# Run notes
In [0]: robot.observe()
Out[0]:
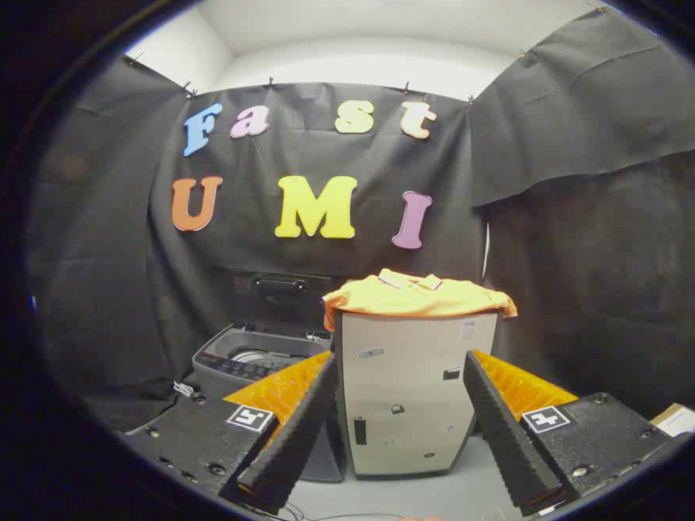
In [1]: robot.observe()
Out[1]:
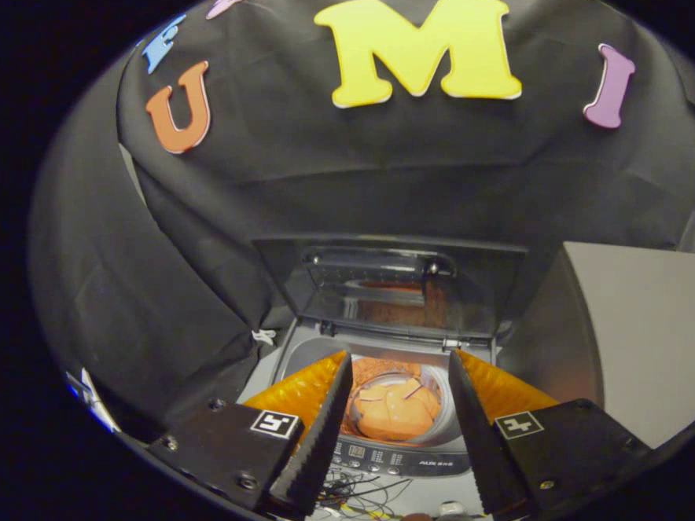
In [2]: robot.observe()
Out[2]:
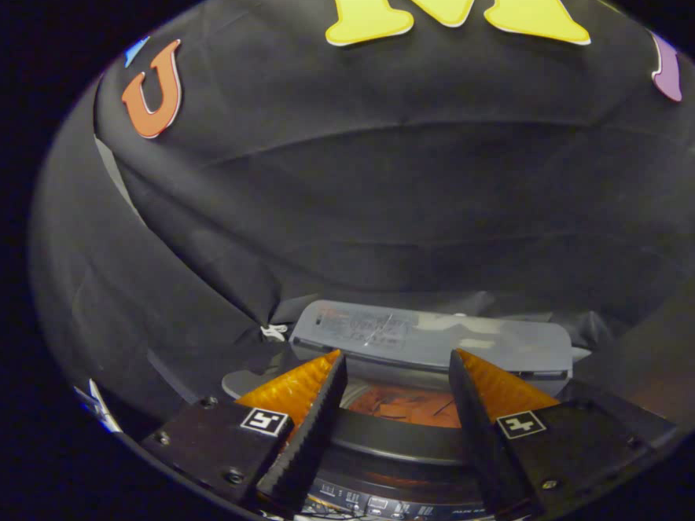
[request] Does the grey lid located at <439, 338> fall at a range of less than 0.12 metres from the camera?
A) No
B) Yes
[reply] A)
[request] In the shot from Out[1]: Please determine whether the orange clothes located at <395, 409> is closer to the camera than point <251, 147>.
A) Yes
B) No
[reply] B)
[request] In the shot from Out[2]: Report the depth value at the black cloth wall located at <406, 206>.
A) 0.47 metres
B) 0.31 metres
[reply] A)
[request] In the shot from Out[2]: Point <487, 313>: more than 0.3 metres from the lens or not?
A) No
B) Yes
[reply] B)
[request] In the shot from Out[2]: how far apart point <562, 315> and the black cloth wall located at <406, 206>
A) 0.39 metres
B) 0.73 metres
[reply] B)
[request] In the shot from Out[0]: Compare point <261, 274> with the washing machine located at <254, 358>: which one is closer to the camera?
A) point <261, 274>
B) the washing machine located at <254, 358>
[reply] B)
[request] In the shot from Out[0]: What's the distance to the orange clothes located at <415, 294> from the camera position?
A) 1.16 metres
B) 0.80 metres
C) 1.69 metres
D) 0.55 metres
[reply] D)
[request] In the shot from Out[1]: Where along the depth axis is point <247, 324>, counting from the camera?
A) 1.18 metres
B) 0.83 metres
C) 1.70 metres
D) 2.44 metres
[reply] A)
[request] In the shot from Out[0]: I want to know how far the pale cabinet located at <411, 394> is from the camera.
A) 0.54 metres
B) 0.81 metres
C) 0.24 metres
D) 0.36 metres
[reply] A)
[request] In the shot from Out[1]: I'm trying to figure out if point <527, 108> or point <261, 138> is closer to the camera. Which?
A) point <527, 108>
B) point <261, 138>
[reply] A)
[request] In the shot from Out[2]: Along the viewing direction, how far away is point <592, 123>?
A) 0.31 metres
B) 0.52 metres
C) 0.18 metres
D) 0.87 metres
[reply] C)
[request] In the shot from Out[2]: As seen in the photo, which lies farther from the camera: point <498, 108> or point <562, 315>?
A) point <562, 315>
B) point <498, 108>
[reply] A)
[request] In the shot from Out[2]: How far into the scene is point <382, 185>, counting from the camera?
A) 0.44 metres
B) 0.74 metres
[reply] A)
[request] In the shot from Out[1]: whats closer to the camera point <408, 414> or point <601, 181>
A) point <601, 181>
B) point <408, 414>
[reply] A)
